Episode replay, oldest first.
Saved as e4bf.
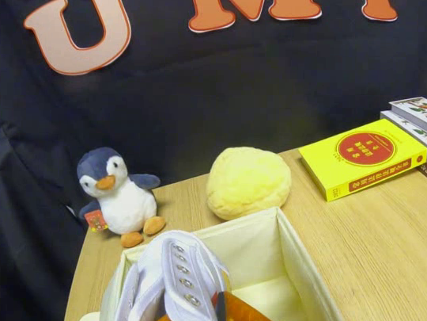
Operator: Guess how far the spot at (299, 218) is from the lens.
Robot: approx. 468mm
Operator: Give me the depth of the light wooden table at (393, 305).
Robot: approx. 246mm
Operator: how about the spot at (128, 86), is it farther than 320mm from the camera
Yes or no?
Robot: yes
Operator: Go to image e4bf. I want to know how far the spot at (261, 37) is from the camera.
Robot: approx. 603mm
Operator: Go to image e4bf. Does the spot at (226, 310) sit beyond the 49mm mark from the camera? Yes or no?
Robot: yes
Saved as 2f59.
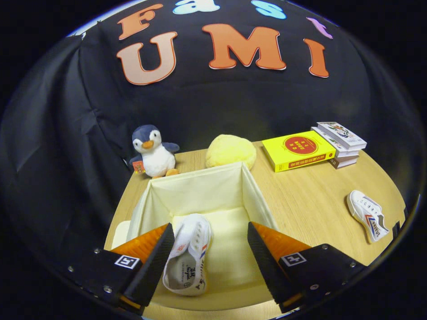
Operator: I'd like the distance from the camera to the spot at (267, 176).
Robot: approx. 475mm
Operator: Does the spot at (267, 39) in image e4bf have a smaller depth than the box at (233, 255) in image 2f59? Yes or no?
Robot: no
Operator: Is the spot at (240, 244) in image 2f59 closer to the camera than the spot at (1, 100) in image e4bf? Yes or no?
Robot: yes
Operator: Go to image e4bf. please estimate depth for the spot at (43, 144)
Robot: approx. 741mm
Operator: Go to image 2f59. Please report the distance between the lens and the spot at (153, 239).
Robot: approx. 105mm
